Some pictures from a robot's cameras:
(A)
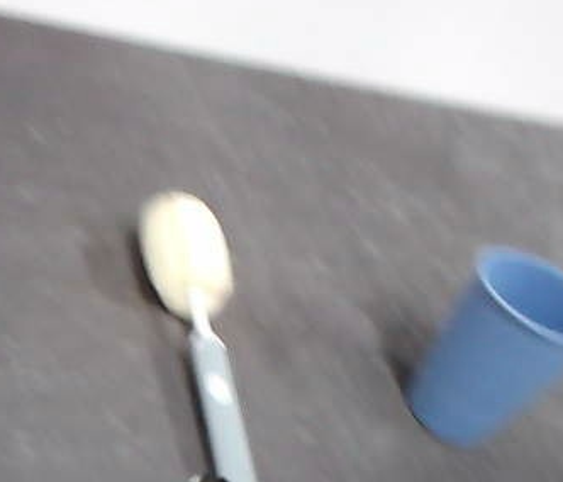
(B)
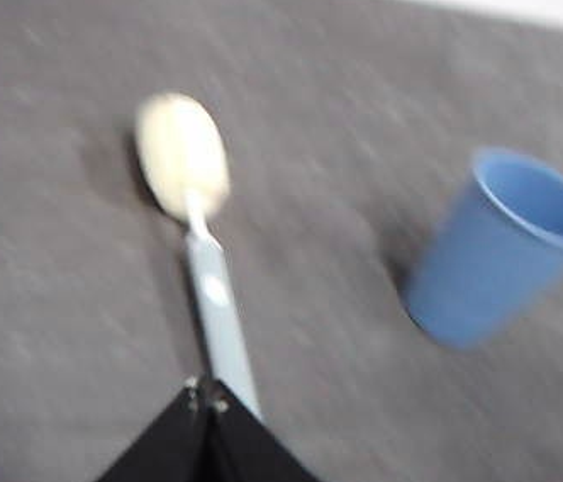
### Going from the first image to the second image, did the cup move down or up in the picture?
Up.

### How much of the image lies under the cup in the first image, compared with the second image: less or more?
Less.

